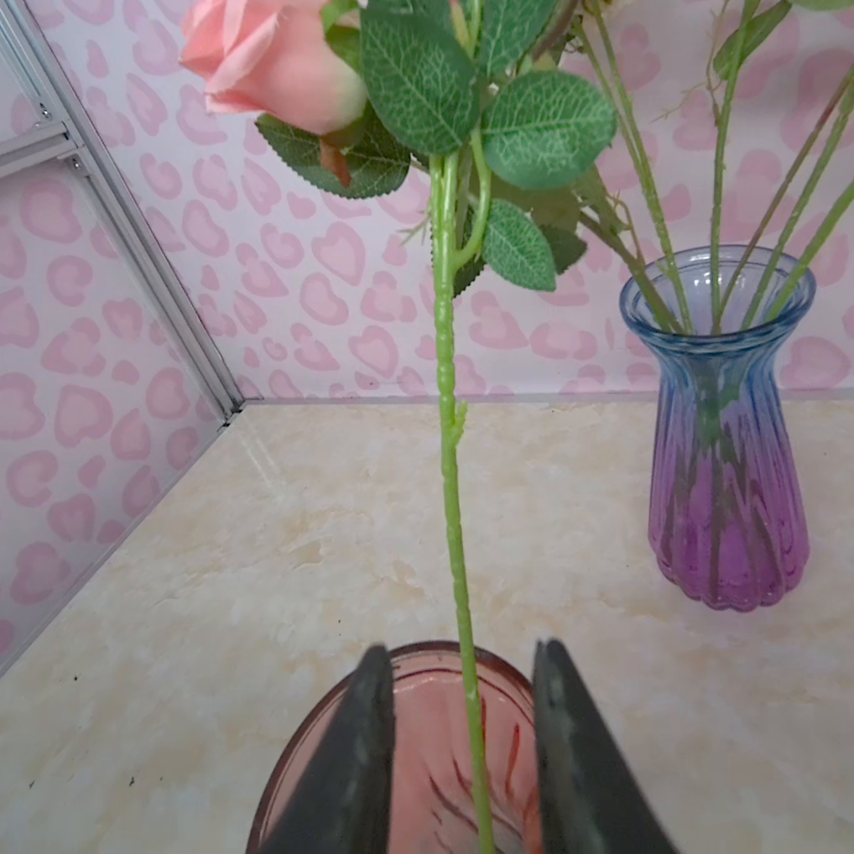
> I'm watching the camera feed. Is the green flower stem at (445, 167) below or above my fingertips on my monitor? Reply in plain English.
The green flower stem at (445, 167) appears above the fingertips in the picture.
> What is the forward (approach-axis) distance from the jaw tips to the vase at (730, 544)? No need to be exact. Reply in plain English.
The vase at (730, 544): 21cm.
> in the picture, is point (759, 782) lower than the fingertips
Yes.
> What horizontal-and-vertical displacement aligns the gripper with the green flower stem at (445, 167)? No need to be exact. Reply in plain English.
0cm left and 6cm up should do it.
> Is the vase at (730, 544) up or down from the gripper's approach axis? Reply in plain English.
The gripper should go down.
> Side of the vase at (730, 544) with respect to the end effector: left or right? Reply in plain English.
Right.
